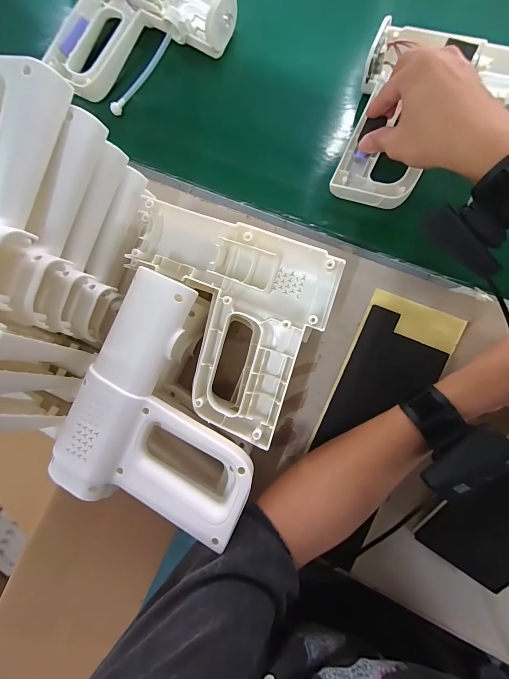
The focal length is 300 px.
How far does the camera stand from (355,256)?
339mm

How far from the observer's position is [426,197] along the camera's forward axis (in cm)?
34.2

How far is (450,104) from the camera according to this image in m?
0.225

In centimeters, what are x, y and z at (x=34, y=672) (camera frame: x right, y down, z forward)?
(-29.8, 45.1, 41.2)

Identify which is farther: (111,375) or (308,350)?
(308,350)

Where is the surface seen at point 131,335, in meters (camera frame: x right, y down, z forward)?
(-0.111, -0.004, 0.275)

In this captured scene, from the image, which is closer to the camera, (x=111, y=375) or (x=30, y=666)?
(x=111, y=375)

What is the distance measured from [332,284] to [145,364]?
18.5 centimetres

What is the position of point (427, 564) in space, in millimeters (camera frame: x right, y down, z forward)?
(189, 246, 332)

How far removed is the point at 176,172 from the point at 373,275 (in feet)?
0.912

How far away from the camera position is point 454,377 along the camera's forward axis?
273mm

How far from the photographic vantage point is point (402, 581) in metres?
0.337

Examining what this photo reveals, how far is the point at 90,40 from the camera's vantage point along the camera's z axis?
1.301ft

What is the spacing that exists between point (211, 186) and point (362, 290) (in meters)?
0.230

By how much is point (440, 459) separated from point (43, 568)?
524mm

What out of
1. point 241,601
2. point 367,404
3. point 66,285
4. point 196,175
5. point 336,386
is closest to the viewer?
point 241,601

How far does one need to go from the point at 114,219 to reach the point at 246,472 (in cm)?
27.2

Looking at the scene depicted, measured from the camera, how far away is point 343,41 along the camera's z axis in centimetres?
40.7

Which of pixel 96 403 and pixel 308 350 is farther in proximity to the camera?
pixel 308 350

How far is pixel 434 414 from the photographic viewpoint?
26.2 cm

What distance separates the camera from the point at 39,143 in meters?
0.231

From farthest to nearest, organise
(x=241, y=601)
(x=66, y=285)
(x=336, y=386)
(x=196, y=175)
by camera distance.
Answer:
(x=196, y=175) → (x=336, y=386) → (x=66, y=285) → (x=241, y=601)

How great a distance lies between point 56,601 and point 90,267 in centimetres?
47.6
